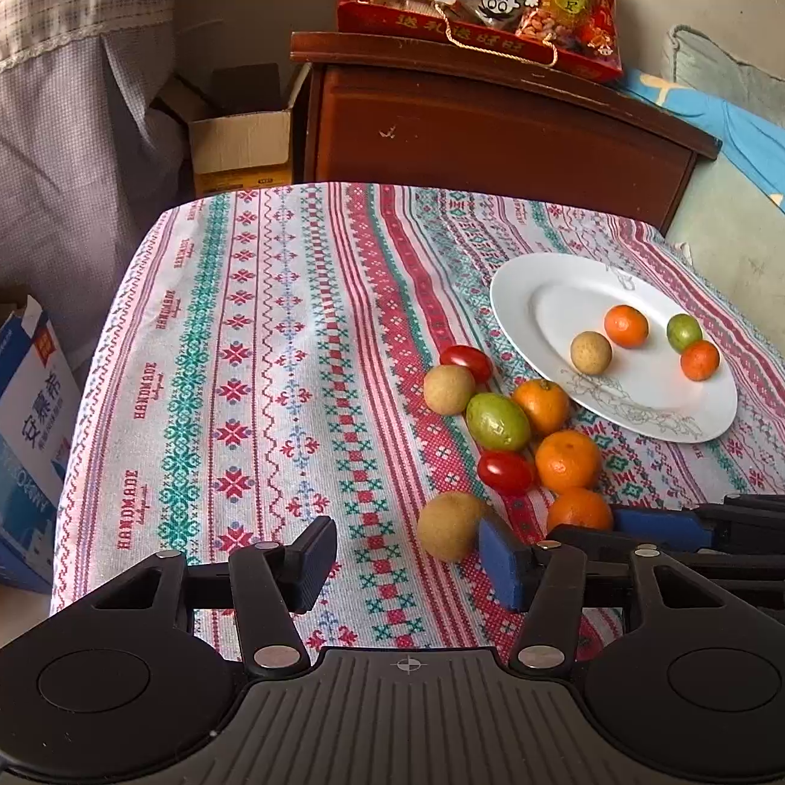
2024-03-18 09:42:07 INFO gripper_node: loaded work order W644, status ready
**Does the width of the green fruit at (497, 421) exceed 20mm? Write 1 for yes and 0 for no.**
1

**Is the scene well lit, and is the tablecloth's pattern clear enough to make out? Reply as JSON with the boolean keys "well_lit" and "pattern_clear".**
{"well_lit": true, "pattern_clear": true}

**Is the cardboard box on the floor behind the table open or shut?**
Open, with its flaps out

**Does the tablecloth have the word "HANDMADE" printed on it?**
Yes, "HANDMADE" is printed several times along its left side.

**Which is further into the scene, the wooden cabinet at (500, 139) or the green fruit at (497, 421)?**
The wooden cabinet lies farther out.

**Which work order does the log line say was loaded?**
W644

